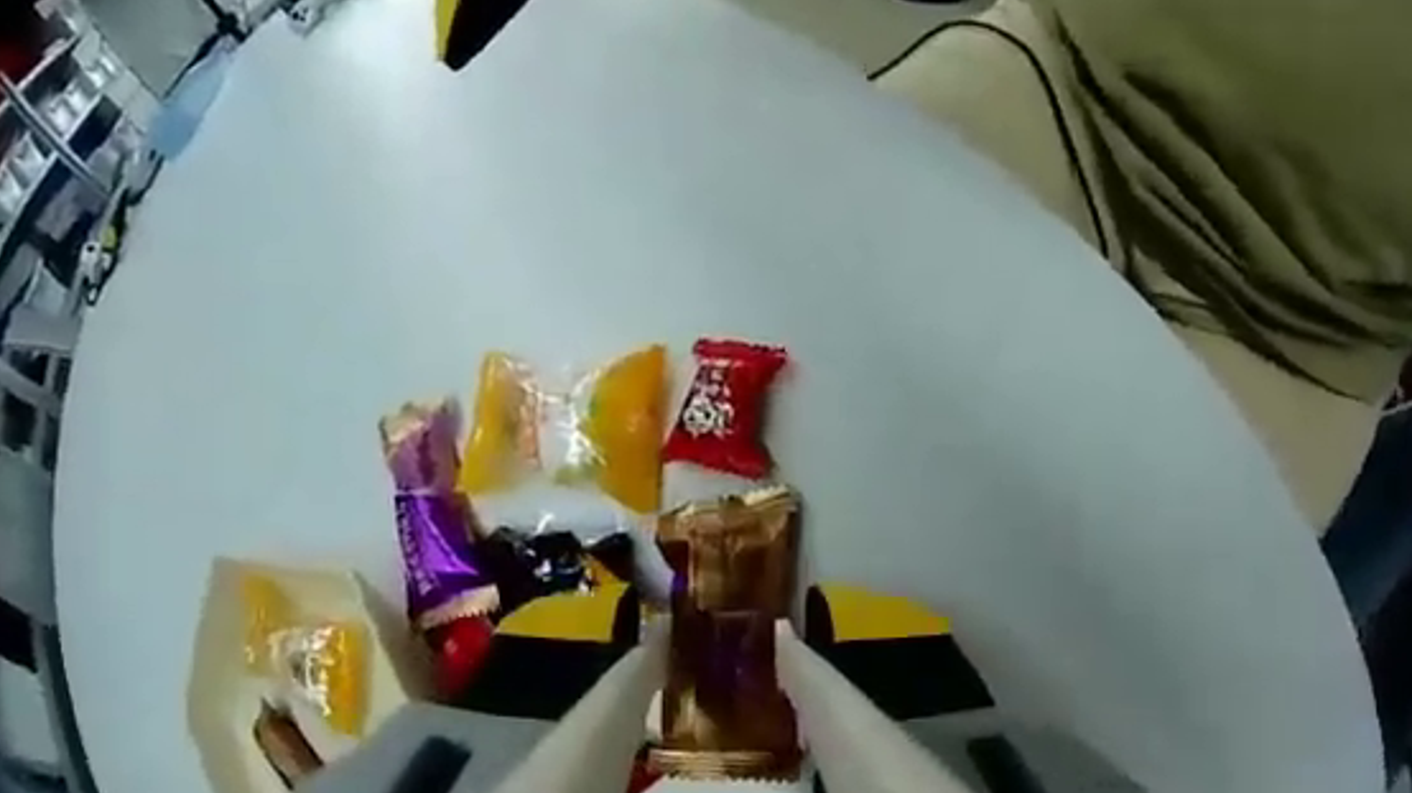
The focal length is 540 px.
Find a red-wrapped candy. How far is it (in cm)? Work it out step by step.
Position in the image: (725, 399)
Edge pixels: (715, 470), (742, 343)
Size in pixels = √((742 - 715)² + (470 - 343)²) = 130 px
Physical size ≈ 4.0 cm
Depth = focal length · physical size / size in pixels = 540 · 4.0 / 130 = 16.6 cm
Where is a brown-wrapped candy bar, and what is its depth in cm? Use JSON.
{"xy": [725, 633], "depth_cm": 12.6}
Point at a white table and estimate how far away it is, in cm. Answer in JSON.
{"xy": [959, 327], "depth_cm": 16.4}
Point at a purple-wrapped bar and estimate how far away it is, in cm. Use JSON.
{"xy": [432, 536], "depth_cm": 15.3}
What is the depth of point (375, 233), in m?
0.250
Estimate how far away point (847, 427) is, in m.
0.159
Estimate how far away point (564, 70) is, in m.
0.273
